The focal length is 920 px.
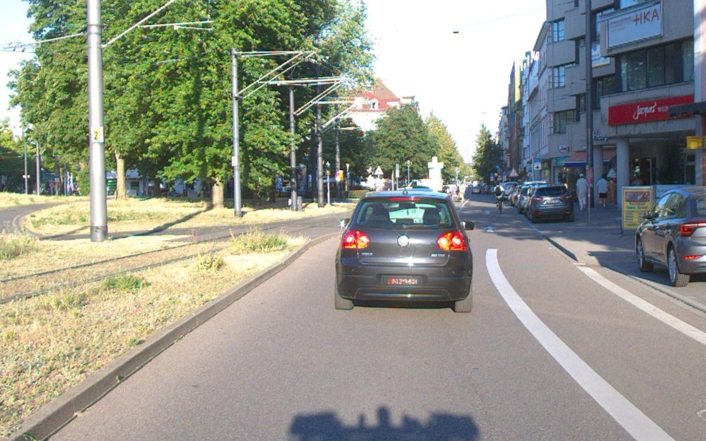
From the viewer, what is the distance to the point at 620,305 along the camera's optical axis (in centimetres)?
1200

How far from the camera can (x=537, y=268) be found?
675 inches

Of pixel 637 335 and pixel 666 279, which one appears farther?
pixel 666 279

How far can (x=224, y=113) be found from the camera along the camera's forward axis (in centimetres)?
4496

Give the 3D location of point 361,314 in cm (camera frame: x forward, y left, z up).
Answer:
(1107, -10, -106)

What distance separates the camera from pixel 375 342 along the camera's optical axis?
9346 millimetres

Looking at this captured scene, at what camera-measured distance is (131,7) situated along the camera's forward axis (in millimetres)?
41178

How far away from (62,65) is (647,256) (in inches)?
1699

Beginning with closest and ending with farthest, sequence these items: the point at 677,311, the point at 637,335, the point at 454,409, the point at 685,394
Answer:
the point at 454,409 < the point at 685,394 < the point at 637,335 < the point at 677,311

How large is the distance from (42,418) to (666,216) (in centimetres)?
1143

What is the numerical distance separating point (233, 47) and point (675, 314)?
33.3 meters

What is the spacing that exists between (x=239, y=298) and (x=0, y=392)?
5.76m

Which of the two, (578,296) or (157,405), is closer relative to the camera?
(157,405)

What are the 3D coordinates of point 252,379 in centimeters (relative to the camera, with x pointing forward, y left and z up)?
(742, 80, -120)

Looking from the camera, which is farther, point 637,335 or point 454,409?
point 637,335

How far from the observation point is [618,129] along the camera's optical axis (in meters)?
45.3

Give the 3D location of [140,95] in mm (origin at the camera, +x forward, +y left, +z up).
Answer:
(44112, 10095, 5646)

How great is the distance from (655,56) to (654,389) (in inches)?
1683

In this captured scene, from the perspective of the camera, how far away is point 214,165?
44703mm

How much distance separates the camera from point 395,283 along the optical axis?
417 inches

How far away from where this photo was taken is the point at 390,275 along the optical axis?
1077 cm

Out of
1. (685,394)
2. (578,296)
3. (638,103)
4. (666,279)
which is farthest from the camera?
(638,103)

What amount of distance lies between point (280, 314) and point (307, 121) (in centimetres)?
4573
